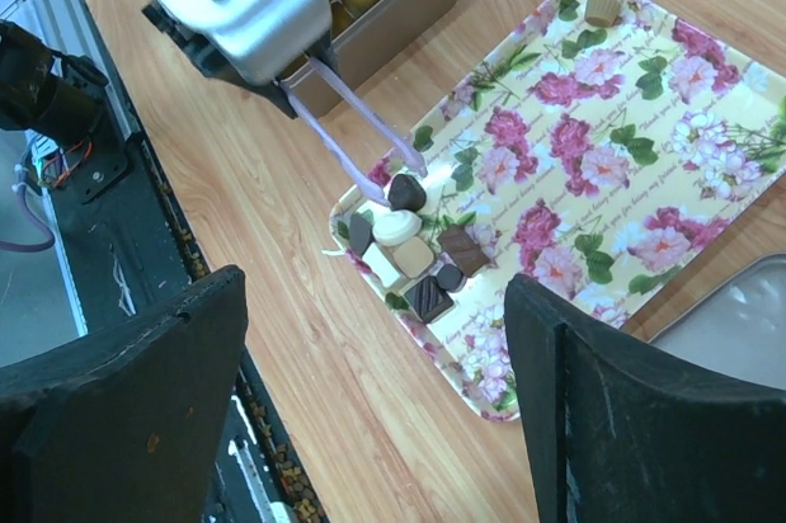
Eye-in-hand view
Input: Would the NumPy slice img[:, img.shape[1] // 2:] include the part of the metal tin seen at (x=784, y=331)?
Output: yes
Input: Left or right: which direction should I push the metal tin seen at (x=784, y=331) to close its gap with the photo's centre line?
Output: left
